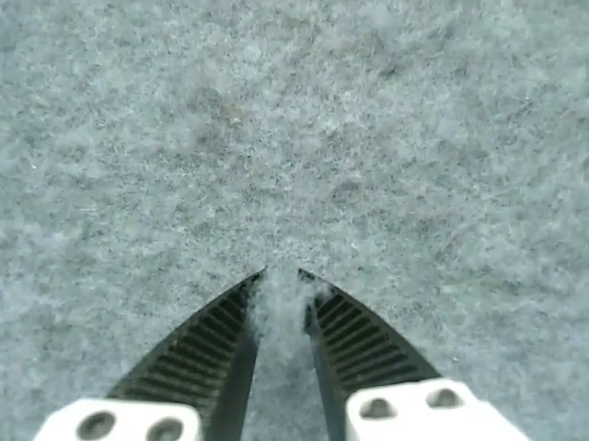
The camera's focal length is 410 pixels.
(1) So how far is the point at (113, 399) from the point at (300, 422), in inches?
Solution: ~2.7 inches
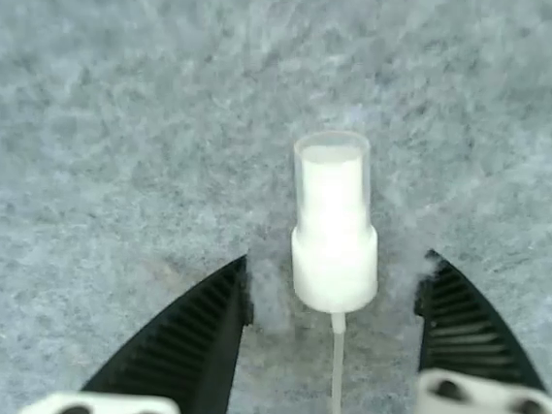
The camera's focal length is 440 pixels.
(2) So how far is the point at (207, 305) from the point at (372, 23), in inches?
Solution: ~2.9 inches
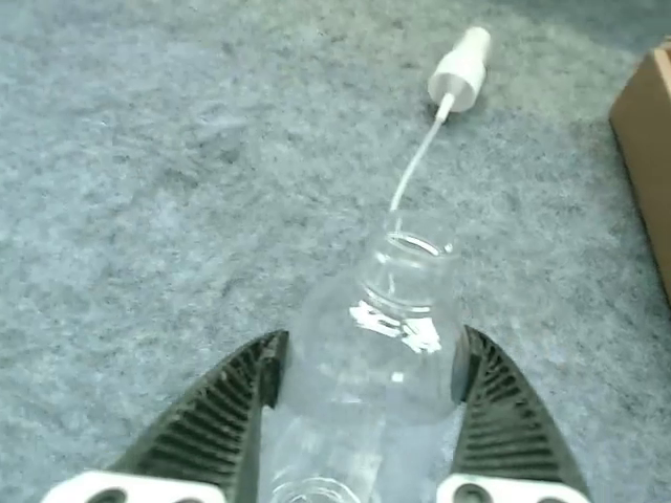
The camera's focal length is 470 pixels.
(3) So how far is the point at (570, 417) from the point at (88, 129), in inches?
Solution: ~9.7 inches
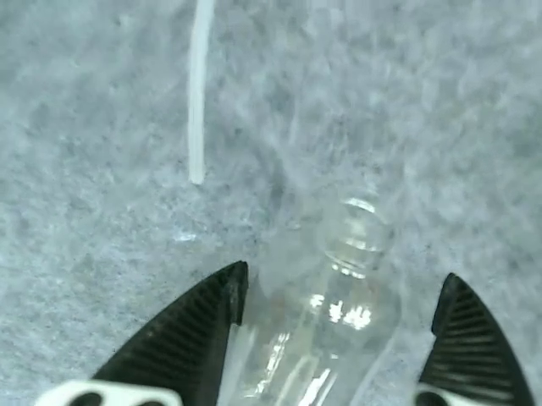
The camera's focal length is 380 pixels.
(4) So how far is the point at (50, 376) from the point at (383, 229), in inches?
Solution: ~6.1 inches
